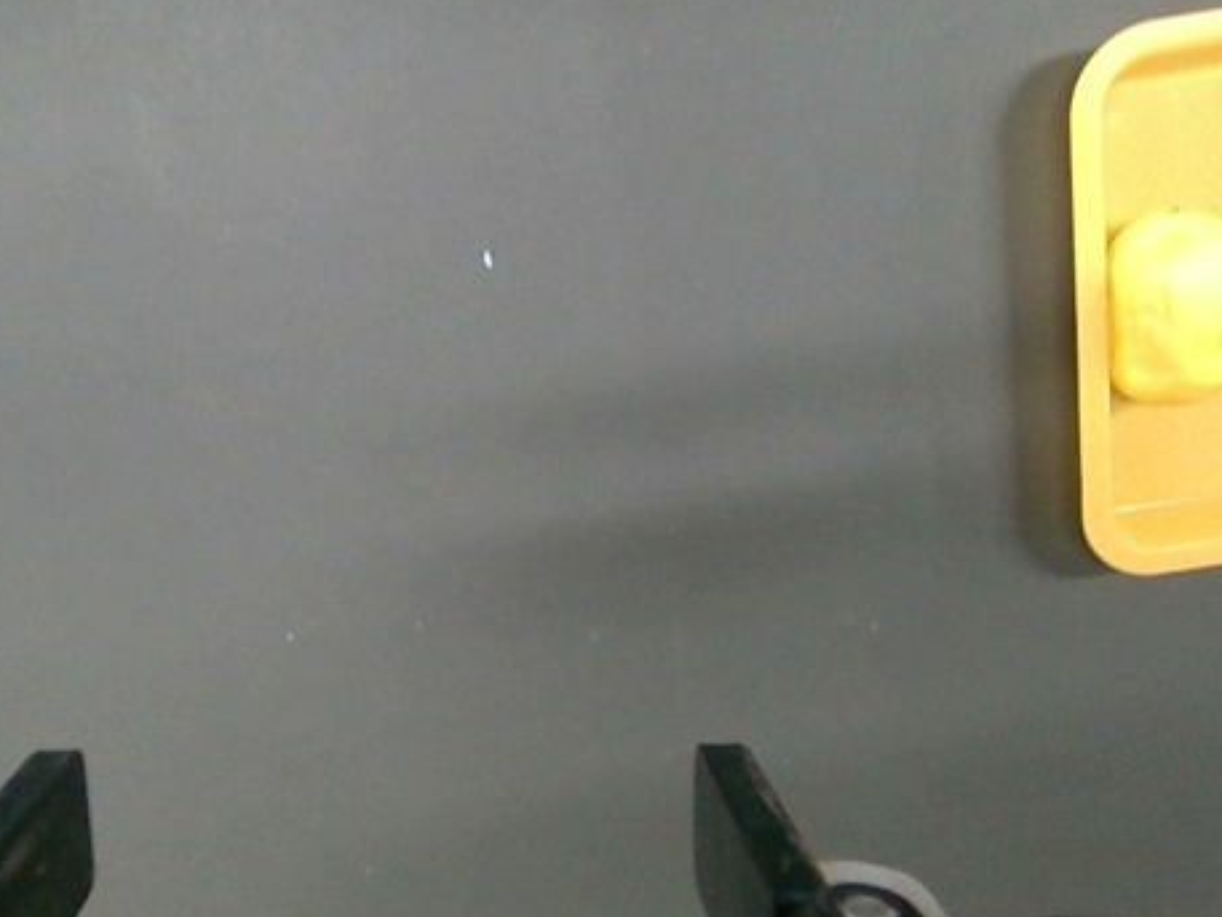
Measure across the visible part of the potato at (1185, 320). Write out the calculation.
True size ≈ 8.9 cm
Opposite edges: (1181, 209), (1188, 402)
Size in pixels = √((1188 - 1181)² + (402 - 209)²) = 193 px
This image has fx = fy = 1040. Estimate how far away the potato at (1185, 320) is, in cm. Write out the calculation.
Distance from the camera = focal length × true size / size in pixels = 1040 × 8.9 / 193 = 48.0 cm
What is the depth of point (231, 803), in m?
0.566
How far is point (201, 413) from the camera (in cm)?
51.9
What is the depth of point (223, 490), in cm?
52.8
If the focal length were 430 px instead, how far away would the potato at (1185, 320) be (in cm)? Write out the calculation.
Distance from the camera = focal length × true size / size in pixels = 430 × 8.9 / 193 = 19.8 cm
